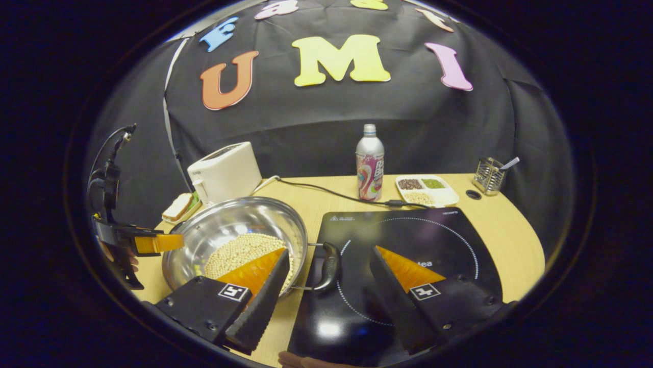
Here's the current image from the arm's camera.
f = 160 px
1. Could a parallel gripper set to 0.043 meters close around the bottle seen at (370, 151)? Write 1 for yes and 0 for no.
0
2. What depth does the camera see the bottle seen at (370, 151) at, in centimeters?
Approximately 33.0 centimeters.
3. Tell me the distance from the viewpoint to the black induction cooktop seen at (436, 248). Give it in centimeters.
That's 18.1 centimeters.
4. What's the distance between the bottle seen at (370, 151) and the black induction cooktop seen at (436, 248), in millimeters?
It comes to 246 millimeters.
